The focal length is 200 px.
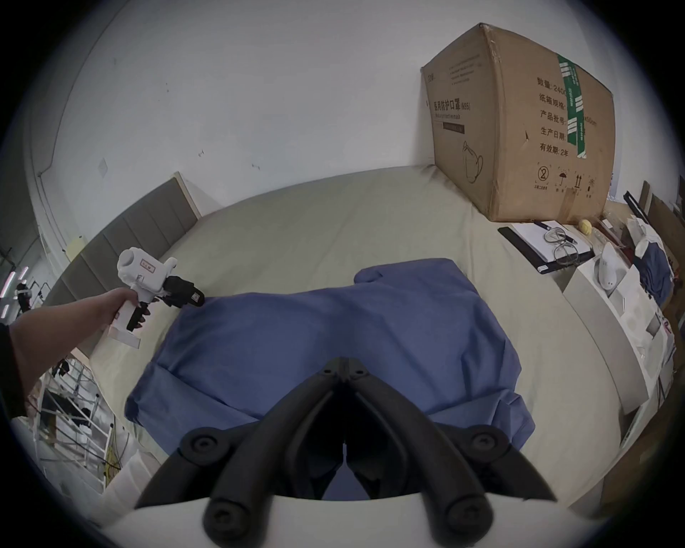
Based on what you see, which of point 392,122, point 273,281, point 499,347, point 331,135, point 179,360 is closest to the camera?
point 499,347

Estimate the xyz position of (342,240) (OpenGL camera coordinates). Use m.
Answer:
(0.000, 0.078, -0.465)

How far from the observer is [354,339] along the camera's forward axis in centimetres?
25.2

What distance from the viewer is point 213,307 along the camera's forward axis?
1.169ft

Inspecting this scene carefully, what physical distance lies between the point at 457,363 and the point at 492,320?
0.07 meters

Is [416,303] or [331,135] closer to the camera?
[416,303]

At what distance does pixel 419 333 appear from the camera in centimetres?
23.8

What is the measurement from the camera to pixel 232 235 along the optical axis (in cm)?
67.7

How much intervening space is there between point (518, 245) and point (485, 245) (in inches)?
3.29

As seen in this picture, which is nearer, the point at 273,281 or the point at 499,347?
the point at 499,347

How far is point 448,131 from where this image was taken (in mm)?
554

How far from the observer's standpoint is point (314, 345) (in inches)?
10.15

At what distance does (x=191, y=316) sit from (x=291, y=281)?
0.24 metres

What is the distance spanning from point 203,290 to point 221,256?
15.8 centimetres

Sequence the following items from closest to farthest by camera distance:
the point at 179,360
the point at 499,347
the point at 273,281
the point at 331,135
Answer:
the point at 499,347 → the point at 179,360 → the point at 273,281 → the point at 331,135

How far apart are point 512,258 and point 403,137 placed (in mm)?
788

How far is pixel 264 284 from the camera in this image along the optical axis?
16.01 inches

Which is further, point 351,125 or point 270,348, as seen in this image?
point 351,125

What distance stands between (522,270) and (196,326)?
0.64 m

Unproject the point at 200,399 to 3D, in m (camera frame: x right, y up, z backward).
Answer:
(-0.199, -0.175, -0.204)

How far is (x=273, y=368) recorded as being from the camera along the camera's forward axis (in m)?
0.24

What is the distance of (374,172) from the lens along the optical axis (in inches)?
33.66

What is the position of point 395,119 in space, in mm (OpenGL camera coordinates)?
(247, 715, -740)
